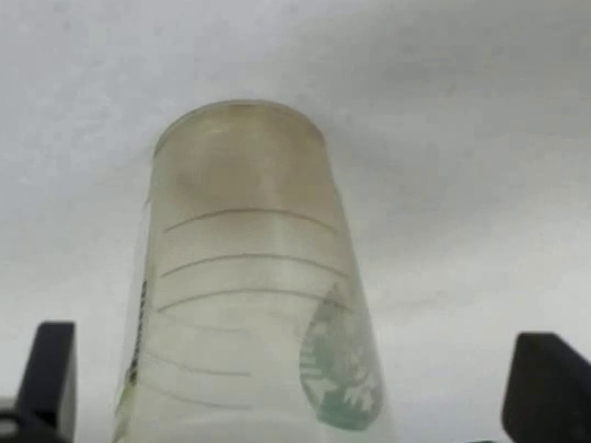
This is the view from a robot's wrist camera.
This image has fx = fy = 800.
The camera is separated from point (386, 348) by 44 cm.
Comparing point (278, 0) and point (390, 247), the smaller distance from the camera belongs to point (278, 0).
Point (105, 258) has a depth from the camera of 35 cm.
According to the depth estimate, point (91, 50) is 25 cm from the camera.
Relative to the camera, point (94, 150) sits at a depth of 29 cm.
